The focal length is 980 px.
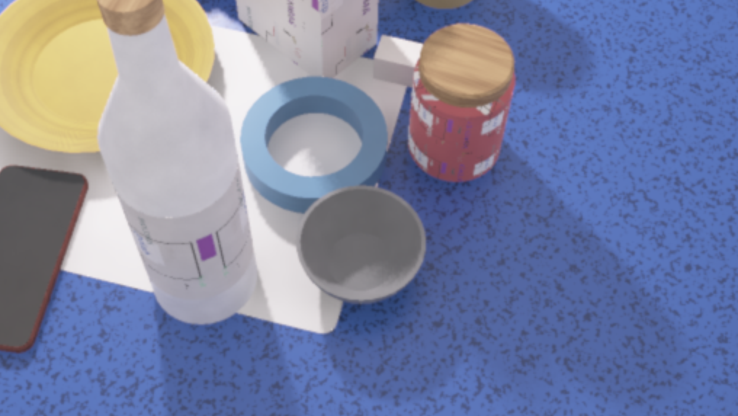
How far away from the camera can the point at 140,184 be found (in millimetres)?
543

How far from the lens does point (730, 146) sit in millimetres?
787

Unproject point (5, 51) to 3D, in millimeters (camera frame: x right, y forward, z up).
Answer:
(-299, 805, 128)

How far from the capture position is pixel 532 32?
845mm

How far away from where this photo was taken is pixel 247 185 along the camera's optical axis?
2.496ft

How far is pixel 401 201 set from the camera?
71.4cm

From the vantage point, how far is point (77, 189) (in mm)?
747

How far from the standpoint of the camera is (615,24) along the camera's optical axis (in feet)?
2.793

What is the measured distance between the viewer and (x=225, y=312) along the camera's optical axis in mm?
696

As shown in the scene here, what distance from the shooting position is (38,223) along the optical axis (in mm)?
732
